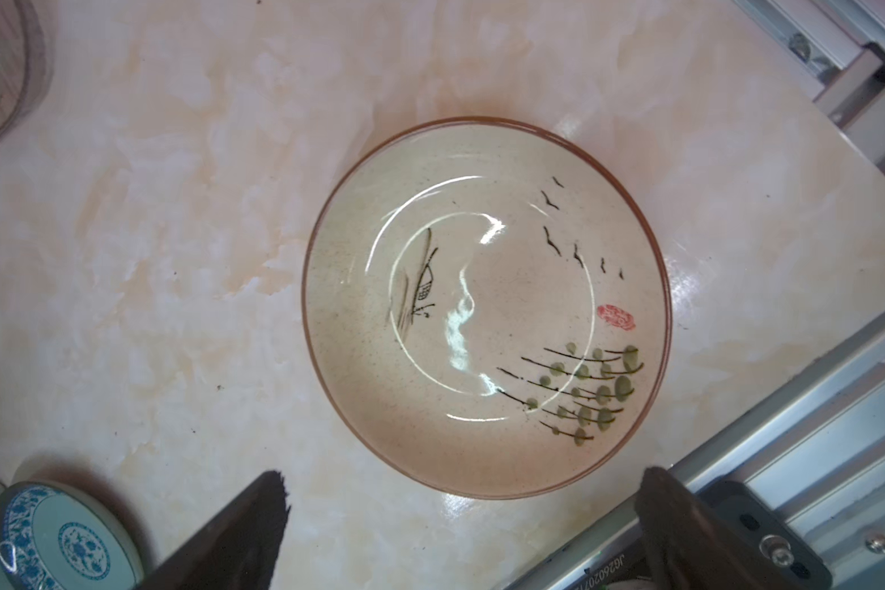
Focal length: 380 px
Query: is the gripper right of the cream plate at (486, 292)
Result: No.
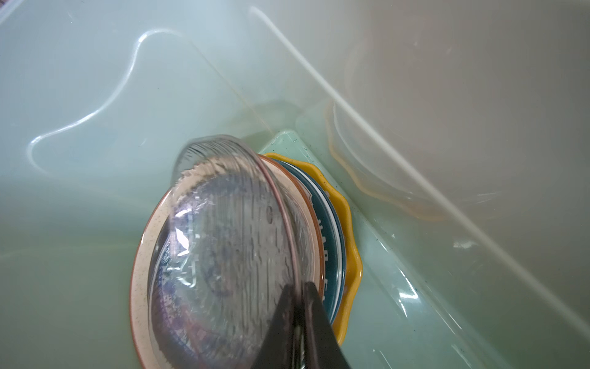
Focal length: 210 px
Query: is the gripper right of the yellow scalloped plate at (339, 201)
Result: No.
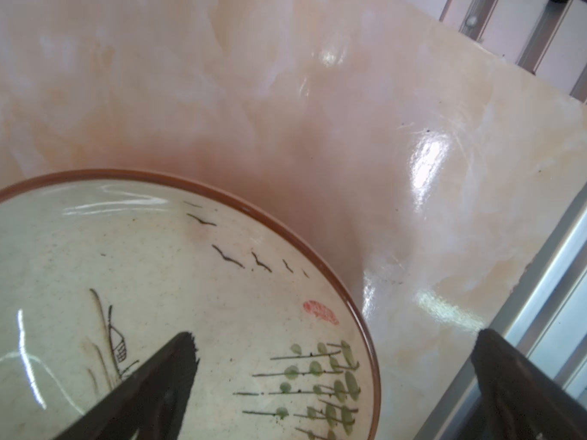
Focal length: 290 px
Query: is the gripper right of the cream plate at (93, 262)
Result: Yes.
